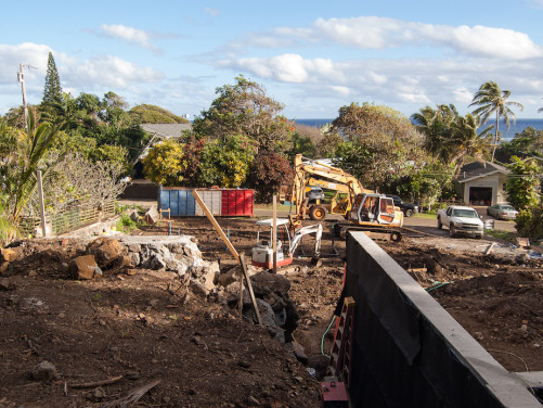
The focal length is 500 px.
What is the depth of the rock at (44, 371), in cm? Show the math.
Opposite edges: (30, 374), (58, 374)
Physical size: about 32.1 cm
Size in the image = 58 - 30 = 28 px
Depth = focal length * physical size / size in the image = 500 * 32.1 / 28 = 573.2 cm
